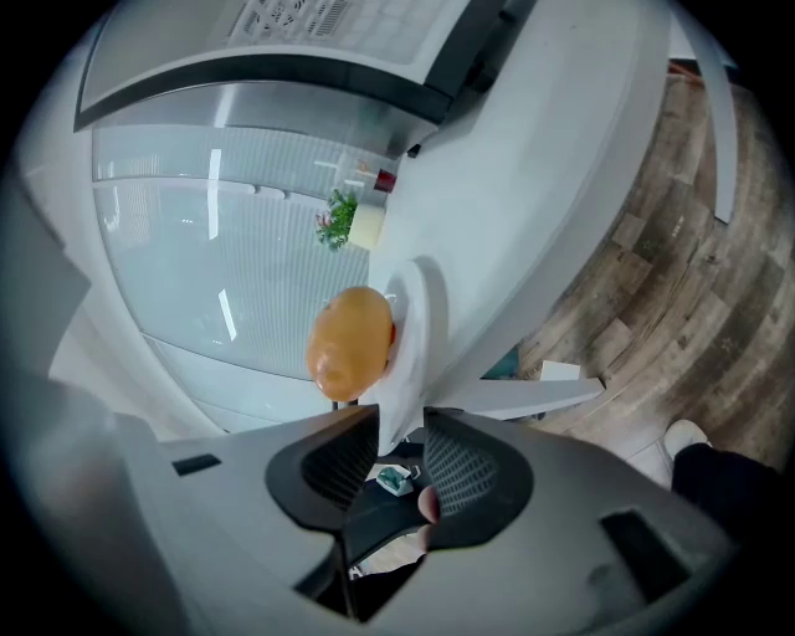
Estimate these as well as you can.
> For a two-finger grasp, how wide is the food at x=352, y=332?
[A] 5.6 centimeters [B] 22.6 centimeters [C] 45.6 centimeters [D] 11.2 centimeters
[A]
> longest dimension the food at x=352, y=332
[A] 2.2 centimeters [B] 8.5 centimeters [C] 4.3 centimeters [D] 1.1 centimeters
[B]
> What's the depth of the food at x=352, y=332 in this frame?
[A] 18.0 centimeters [B] 12.1 centimeters [C] 26.8 centimeters [D] 40.0 centimeters
[B]
